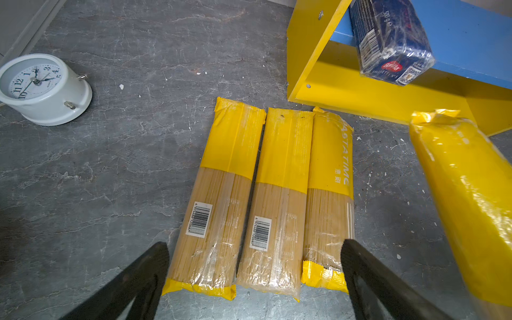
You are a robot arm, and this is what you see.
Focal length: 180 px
Prompt: how far ahead along the gripper direction is the white alarm clock at pixel <43, 90>
(in centimetres)
Response: 19.0

Prompt: Is the white alarm clock at pixel <43, 90> positioned to the left or right of the gripper in this frame?
Response: left

Prompt: What distance is the dark-blue box at pixel <393, 47> from the robot's fingertips, in centimetres?
Response: 23.0

